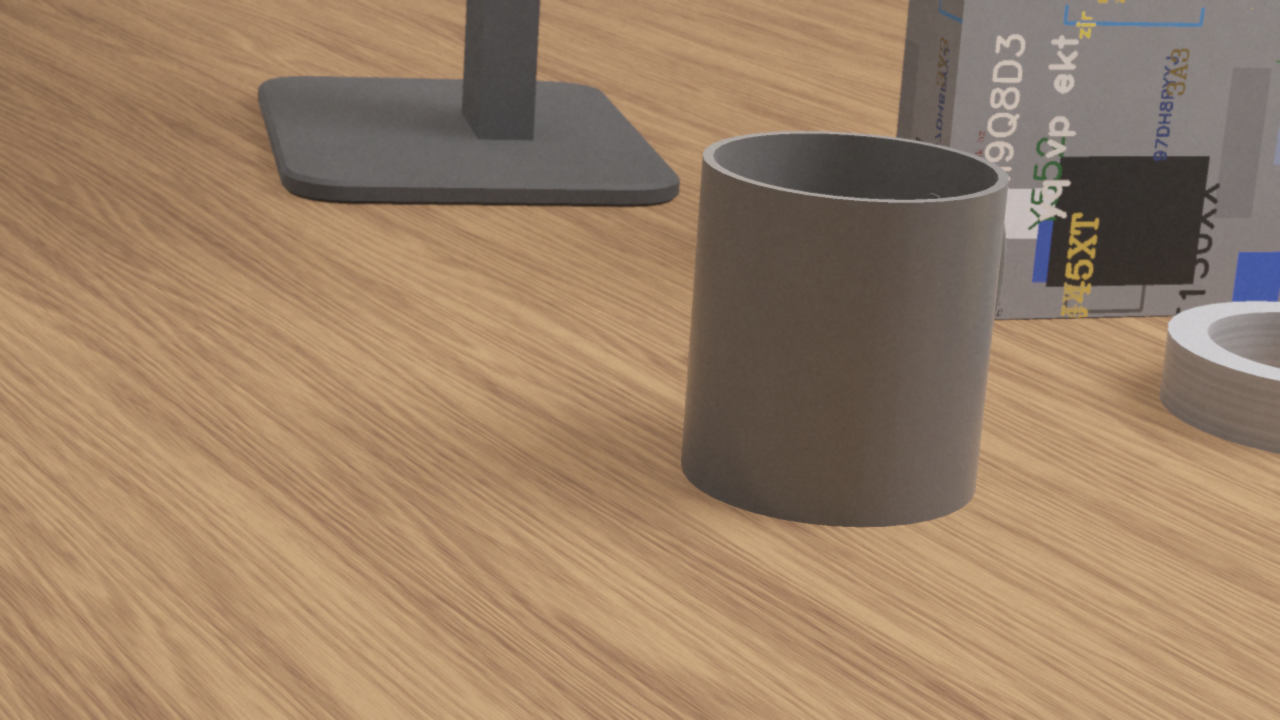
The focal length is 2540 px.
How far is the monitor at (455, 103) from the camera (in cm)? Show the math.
True span ≈ 16.9 cm
Edge pixels: (259, 103), (612, 103)
Apparent span = 612 − 259 = 353 px
Depth = focal length × true span / apparent span = 2540 × 16.9 / 353 = 121.6 cm
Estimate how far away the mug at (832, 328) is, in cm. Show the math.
True span ≈ 8.7 cm
Edge pixels: (691, 319), (991, 340)
Apparent span = √((991 − 691)² + (340 − 319)²) = 301 px
Depth = focal length × true span / apparent span = 2540 × 8.7 / 301 = 73.4 cm
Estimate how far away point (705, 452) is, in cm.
74.1
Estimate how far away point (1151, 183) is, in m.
0.938
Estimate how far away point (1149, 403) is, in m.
0.853
